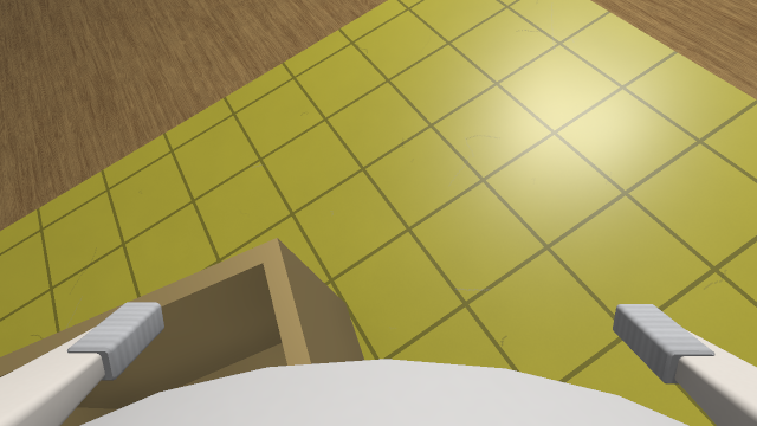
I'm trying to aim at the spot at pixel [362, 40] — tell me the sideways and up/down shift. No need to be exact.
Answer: left: 1 inch / up: 3 inches
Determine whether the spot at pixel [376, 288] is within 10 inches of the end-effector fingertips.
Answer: yes
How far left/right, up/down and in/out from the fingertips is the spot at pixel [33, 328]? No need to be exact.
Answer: left: 8 inches / down: 3 inches / forward: 5 inches
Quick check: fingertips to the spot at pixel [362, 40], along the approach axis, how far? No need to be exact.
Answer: 9 inches
